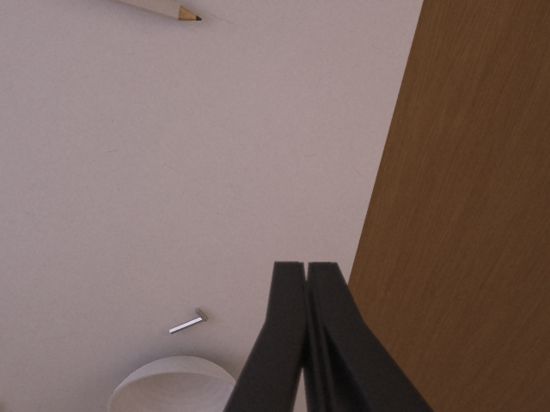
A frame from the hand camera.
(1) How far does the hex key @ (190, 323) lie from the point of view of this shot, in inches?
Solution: I'd say 15.0in.
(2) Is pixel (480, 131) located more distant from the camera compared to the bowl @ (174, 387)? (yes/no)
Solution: Yes
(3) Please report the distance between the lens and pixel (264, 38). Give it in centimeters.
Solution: Roughly 23.6cm from the viewpoint.
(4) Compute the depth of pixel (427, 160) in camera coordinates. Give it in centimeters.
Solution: I'd say 121.3cm.
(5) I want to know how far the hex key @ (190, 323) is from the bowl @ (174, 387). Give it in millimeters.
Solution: My estimate is 128mm.
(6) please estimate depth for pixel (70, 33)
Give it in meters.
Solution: Its depth is about 0.223m.
